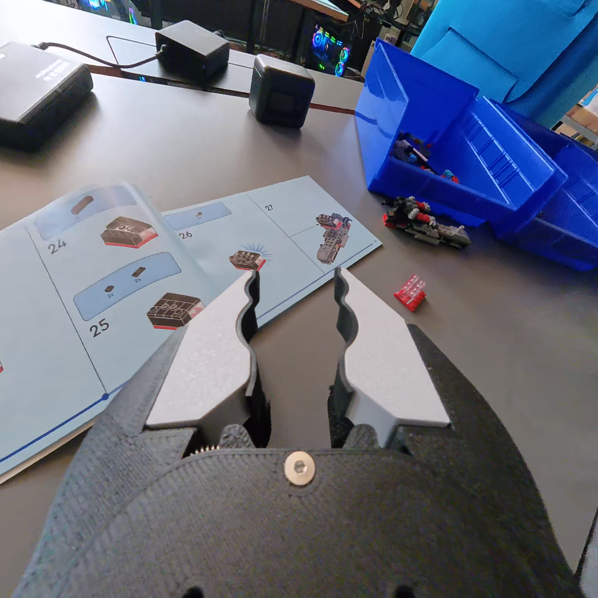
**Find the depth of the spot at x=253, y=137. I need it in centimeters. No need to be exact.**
32 cm

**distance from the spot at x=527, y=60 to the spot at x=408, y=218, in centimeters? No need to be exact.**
45 cm

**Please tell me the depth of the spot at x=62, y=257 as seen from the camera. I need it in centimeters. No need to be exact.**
14 cm

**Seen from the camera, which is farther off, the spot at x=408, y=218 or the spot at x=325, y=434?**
The spot at x=408, y=218

